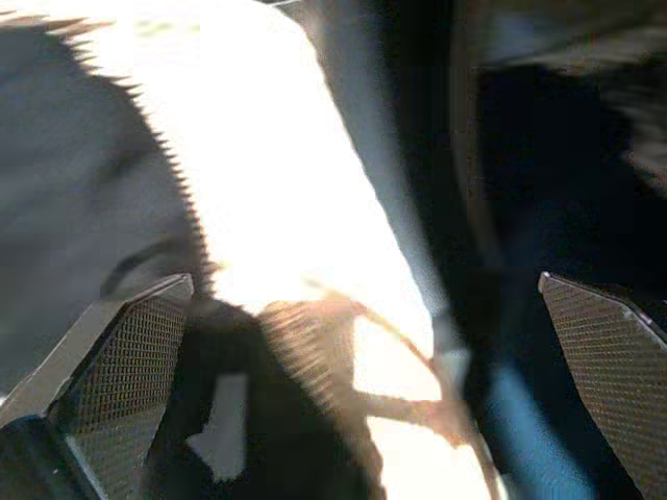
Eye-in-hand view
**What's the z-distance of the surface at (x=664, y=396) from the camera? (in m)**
0.067

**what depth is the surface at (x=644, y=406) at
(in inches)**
2.8

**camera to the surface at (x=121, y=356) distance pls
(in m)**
0.074

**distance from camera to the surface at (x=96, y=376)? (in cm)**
6.7

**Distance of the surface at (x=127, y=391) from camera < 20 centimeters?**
Yep

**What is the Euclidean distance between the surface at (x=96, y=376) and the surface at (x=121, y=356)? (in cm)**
0.7

